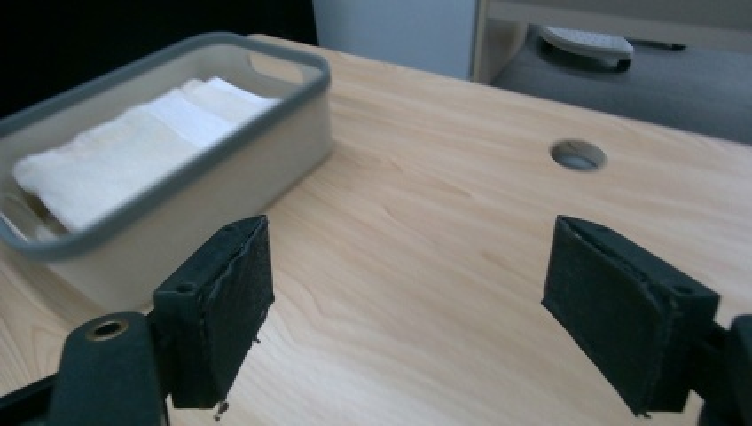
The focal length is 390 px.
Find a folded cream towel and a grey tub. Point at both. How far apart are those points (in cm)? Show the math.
Folded cream towel: pixel (133, 148), depth ≈ 32.9 cm
Grey tub: pixel (266, 151), depth ≈ 30.8 cm
Difference in the image plane ≈ 12.1 cm
Depth difference = 32.9 − 30.8 = 2.1 cm
Straight-line distance = √(difference in the image plane² + depth difference²) = √(12.1² + 2.1²) = 12.3 cm
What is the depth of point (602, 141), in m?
0.375
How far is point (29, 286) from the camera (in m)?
0.303
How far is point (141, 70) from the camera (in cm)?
38.0
